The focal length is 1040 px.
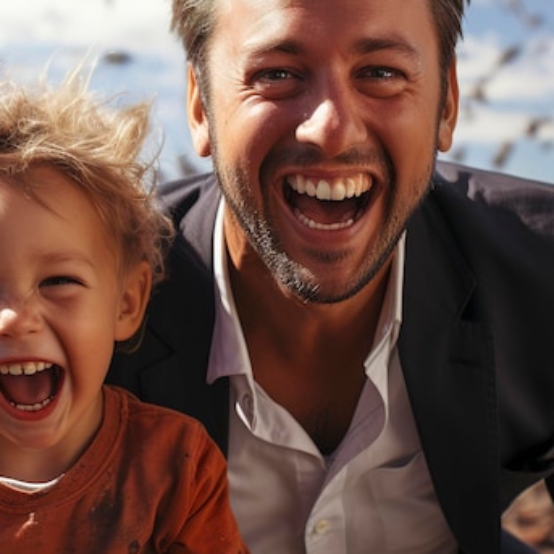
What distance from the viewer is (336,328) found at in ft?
8.42

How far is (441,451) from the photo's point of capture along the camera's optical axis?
248 centimetres

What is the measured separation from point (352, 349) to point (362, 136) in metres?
0.61

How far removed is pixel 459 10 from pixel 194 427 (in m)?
1.31

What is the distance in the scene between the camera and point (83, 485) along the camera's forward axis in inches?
70.4

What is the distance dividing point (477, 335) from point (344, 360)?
0.32 m

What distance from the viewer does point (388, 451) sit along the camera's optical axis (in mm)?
2539

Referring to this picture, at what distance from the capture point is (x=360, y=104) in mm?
2233

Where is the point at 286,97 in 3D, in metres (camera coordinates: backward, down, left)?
(-2.27, -0.39, -0.02)

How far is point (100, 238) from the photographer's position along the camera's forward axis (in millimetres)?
1841

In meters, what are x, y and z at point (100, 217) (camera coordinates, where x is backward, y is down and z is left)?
(-1.84, -0.11, 0.31)

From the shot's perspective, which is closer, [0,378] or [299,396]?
[0,378]

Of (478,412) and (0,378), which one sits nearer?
(0,378)

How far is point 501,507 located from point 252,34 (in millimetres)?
1281

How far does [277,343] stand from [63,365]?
2.95 feet

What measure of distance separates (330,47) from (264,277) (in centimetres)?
60

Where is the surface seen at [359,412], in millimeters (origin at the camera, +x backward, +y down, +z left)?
(-2479, 320, -193)

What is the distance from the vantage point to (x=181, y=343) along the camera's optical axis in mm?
2425

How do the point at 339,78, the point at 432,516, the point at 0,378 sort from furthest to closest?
the point at 432,516 > the point at 339,78 > the point at 0,378

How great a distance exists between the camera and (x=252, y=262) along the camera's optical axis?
8.36 feet

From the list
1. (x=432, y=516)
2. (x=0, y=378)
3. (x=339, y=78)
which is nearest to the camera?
(x=0, y=378)

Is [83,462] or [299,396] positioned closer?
[83,462]

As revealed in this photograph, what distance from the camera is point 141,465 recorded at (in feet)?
6.05
